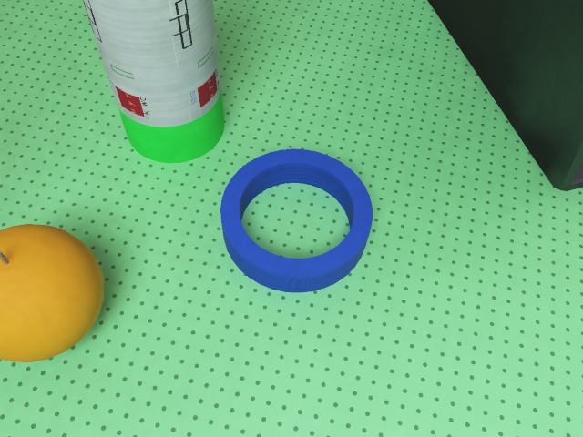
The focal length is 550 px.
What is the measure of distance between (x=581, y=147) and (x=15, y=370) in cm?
37.7

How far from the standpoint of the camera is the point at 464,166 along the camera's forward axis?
419mm

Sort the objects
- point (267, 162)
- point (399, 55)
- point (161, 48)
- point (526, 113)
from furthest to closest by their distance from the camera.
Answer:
point (399, 55) → point (526, 113) → point (267, 162) → point (161, 48)

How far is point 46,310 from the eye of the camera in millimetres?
282

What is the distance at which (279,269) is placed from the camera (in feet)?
1.113

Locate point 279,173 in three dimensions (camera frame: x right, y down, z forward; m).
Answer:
(-0.009, -0.032, 0.391)

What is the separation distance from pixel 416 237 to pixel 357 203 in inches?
2.02

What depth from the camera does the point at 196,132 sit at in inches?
15.42

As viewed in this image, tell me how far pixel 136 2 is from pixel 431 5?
1.055 feet

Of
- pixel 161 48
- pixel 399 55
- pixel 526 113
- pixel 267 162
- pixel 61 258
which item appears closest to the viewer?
pixel 61 258

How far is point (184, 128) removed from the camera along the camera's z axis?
1.256 ft

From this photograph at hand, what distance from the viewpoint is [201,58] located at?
1.137 feet

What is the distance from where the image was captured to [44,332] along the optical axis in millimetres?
284

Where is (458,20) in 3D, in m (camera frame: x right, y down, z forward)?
(0.143, -0.169, 0.471)

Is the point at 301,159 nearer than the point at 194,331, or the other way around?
the point at 194,331

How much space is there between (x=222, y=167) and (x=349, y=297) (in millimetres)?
137

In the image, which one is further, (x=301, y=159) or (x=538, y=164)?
(x=538, y=164)

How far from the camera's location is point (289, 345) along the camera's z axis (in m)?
0.338

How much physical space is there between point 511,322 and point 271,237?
166 mm

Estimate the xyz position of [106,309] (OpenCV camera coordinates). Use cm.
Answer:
(-11.7, 5.8, 34.6)

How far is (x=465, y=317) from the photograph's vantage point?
1.155ft

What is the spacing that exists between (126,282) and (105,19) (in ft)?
0.527
